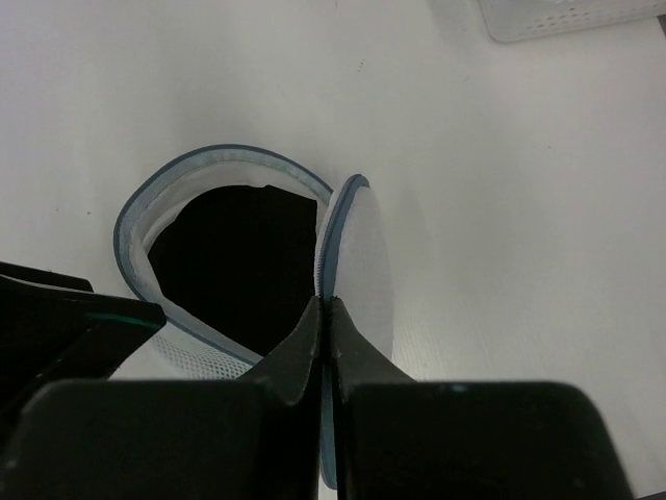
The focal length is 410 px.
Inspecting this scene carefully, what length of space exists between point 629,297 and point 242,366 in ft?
1.078

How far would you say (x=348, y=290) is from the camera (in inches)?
6.61

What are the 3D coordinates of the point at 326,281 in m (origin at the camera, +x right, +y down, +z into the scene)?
(-0.002, 0.011, 0.149)

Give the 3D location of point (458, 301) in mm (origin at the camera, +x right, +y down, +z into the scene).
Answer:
(108, 43, 345)

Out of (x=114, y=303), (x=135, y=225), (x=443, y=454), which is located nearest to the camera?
(x=443, y=454)

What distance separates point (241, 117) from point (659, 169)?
38.0 cm

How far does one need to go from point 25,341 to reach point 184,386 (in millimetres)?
151

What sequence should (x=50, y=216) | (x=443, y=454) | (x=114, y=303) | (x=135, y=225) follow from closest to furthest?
(x=443, y=454) → (x=114, y=303) → (x=135, y=225) → (x=50, y=216)

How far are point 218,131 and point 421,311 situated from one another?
0.241 meters

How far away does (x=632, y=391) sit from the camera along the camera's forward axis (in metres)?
0.334

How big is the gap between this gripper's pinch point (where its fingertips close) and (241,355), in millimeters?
186

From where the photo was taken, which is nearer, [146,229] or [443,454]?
[443,454]

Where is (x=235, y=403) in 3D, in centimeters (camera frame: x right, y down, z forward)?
(-0.8, 1.3, 3.3)

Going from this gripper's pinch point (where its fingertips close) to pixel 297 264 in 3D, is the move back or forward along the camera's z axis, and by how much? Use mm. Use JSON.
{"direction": "forward", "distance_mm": 177}

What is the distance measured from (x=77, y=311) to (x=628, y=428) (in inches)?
15.83

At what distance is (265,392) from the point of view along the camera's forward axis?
3.7cm

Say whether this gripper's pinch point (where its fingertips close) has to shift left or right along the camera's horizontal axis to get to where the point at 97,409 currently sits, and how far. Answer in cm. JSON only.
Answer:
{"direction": "left", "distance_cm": 1.7}

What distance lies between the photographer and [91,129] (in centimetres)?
37.0

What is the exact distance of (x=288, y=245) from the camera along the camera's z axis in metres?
0.328

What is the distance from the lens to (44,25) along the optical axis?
388mm

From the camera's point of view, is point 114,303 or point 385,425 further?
point 114,303

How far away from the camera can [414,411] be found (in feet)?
0.107

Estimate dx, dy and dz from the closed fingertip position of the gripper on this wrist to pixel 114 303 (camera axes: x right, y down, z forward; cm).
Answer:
(-9.2, 0.2, 2.6)

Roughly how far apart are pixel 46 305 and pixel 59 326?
0.41 inches

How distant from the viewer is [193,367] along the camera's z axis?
31.5 cm

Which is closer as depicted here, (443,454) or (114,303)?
(443,454)

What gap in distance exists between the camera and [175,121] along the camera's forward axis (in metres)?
0.370
